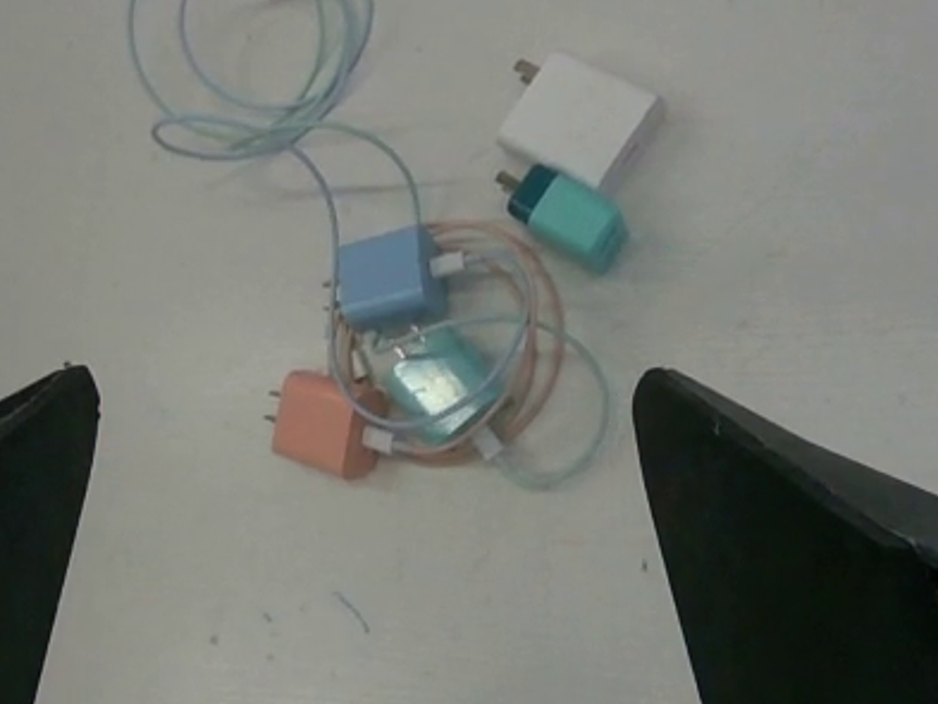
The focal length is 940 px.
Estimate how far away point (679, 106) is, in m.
0.43
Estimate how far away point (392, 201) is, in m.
0.48
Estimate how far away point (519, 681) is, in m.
0.40
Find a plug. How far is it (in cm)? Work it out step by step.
Position in the image: (562, 213)
Endpoints: (499, 172), (621, 247)
Apparent size = √((621 - 499)² + (247 - 172)²) = 143 px
True size ≈ 6.4 cm
Depth = focal length × true size / apparent size = 940 × 6.4 / 143 = 42.1 cm
